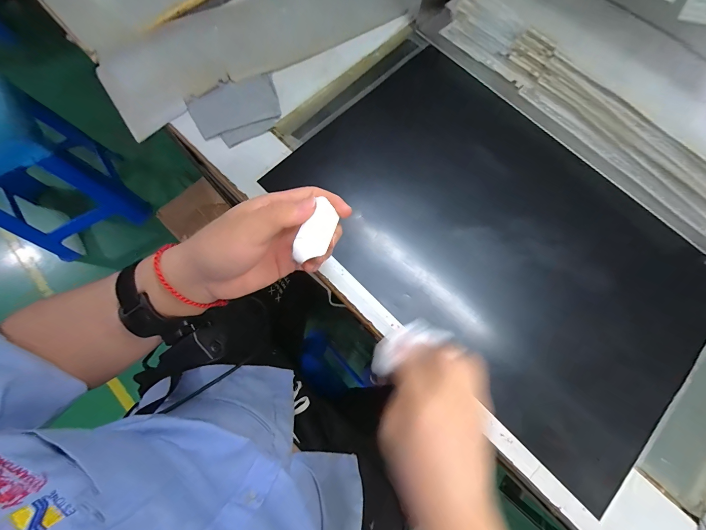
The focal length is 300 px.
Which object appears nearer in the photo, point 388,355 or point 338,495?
point 388,355

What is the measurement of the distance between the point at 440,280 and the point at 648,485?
0.869ft

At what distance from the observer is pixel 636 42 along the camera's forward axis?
0.389m

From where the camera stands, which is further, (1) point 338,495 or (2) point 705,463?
(1) point 338,495

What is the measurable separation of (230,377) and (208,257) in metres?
0.274

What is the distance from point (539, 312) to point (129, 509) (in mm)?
382

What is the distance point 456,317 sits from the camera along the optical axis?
31.1cm

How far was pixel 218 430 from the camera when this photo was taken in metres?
0.338

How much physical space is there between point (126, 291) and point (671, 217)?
59.6 cm

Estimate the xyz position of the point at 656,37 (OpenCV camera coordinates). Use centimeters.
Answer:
(38.6, -29.0, 37.8)

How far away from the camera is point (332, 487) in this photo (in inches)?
15.60

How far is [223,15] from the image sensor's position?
0.379 meters

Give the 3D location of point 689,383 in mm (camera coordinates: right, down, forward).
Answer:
(348, 123, 307)

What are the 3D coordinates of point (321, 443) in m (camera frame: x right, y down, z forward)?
(-0.045, 0.256, 0.426)

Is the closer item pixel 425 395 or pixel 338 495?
pixel 425 395

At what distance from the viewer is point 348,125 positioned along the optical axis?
1.218 feet

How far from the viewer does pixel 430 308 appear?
1.022 ft

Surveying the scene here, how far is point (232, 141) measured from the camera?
1.172 feet

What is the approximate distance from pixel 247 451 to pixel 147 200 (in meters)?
1.184

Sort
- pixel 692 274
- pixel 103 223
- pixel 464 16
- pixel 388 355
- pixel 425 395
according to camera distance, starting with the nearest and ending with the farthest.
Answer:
pixel 425 395 < pixel 388 355 < pixel 692 274 < pixel 464 16 < pixel 103 223

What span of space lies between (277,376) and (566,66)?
580mm

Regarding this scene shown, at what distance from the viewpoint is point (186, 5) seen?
1.336ft

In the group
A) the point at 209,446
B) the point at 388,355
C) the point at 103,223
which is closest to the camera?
the point at 388,355
